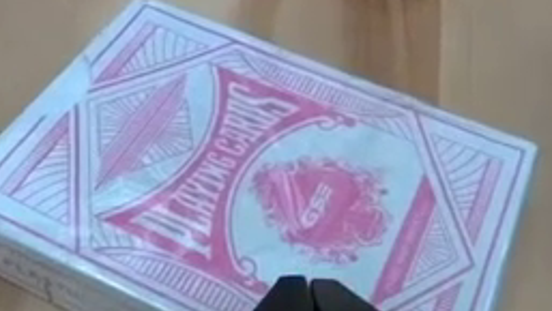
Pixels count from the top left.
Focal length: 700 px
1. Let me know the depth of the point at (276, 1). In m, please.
0.187 m
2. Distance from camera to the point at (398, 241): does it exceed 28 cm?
nope
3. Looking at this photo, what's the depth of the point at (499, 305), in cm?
13.7 cm
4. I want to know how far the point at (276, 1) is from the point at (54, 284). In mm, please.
100 mm
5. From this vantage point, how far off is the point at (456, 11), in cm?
19.2 cm
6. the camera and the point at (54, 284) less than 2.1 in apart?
nope
